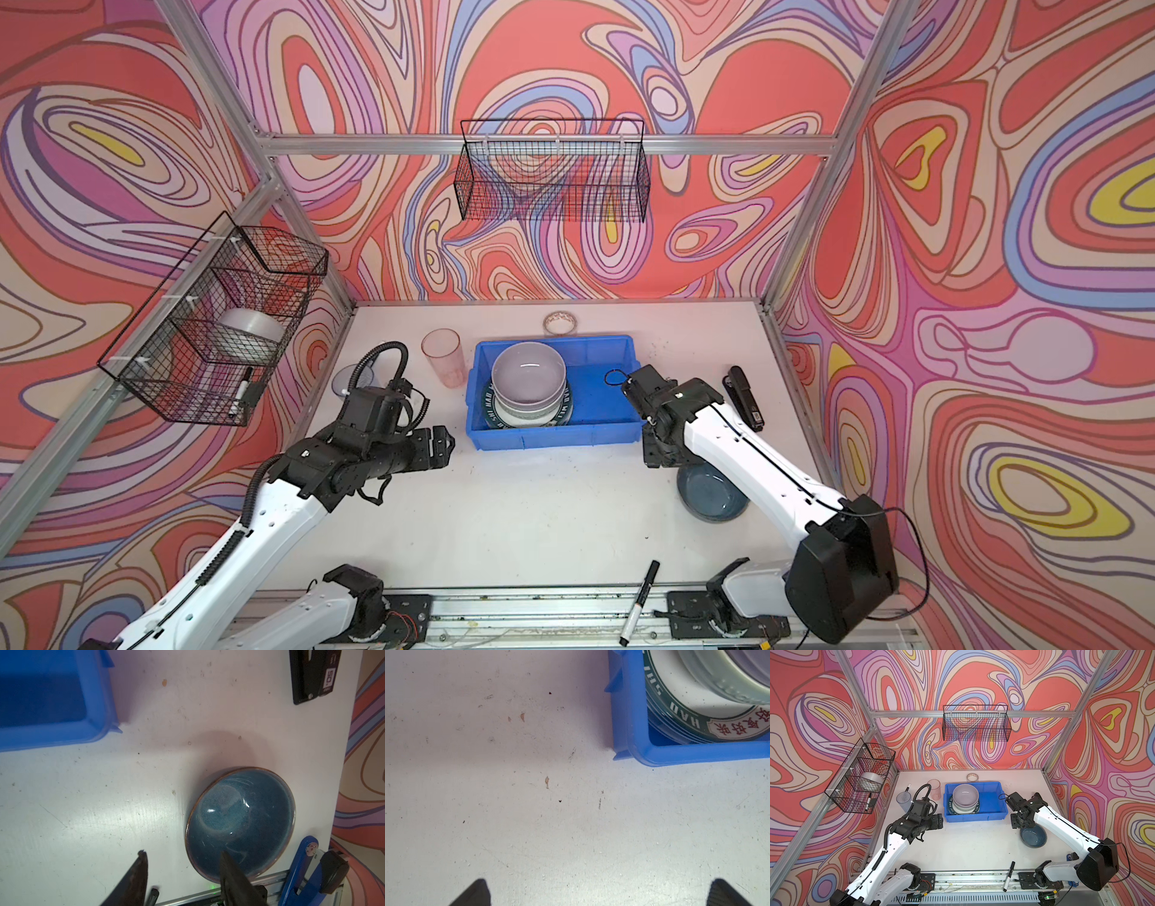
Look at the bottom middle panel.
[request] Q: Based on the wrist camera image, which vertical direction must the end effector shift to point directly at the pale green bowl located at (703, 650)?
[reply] Up
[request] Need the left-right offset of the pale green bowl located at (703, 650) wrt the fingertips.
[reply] Right: 8.0 cm
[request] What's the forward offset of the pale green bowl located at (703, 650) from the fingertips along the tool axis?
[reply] 14.0 cm
